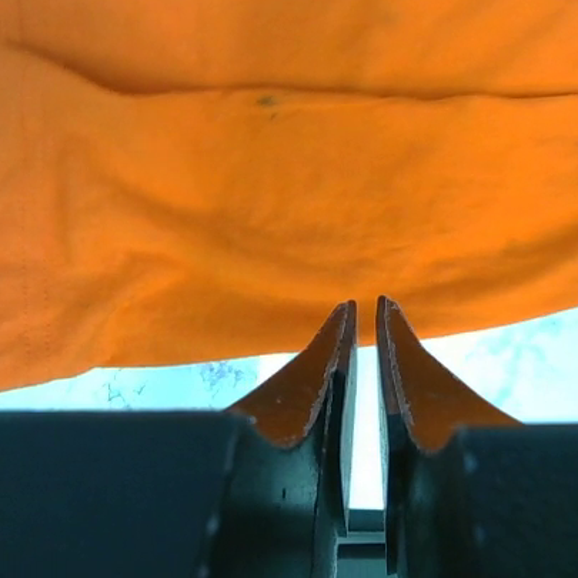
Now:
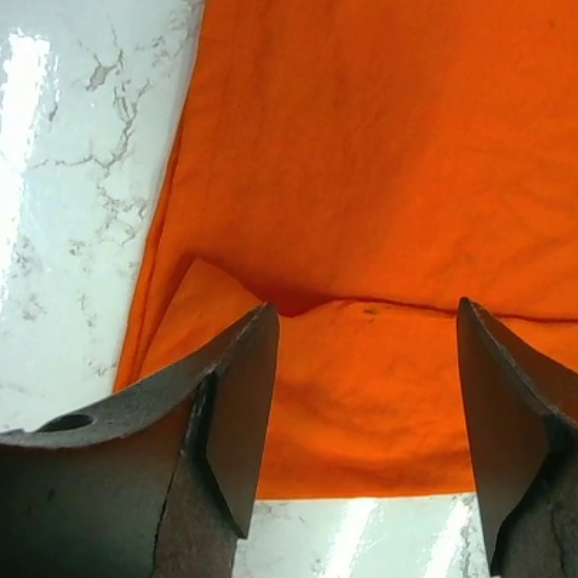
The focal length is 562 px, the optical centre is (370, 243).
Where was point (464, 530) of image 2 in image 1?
hidden
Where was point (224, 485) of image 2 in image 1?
on the gripper
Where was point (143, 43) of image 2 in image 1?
out of view
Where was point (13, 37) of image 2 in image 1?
out of view
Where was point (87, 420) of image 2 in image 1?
on the gripper
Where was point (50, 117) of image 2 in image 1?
out of view
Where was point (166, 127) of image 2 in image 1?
out of view
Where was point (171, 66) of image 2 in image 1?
out of view
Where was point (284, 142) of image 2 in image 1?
out of view
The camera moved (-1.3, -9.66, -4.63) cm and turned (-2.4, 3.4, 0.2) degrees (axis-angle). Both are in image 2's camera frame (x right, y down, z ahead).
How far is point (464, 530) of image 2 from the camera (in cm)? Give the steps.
Match in image 1: hidden, so can't triangulate
Depth ≈ 38.5 cm
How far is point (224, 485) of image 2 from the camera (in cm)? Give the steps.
Match in image 1: it moves with the camera, so can't triangulate
Depth ≈ 9.4 cm
